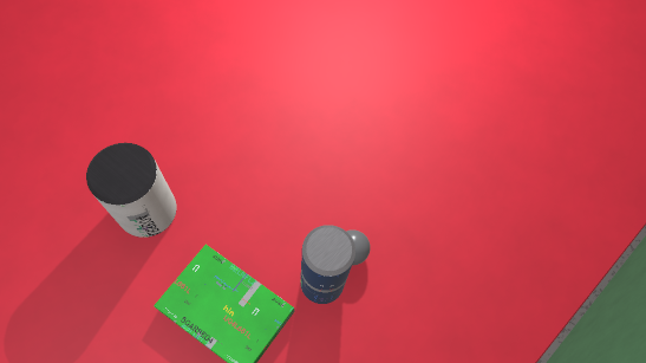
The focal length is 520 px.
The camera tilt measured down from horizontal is 64°.
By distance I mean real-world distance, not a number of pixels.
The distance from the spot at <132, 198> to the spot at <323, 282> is 218 mm.
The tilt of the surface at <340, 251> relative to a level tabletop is 0°.
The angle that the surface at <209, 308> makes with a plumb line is 90°.
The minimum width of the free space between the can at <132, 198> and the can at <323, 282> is 176 mm.
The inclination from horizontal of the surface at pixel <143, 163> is 1°.
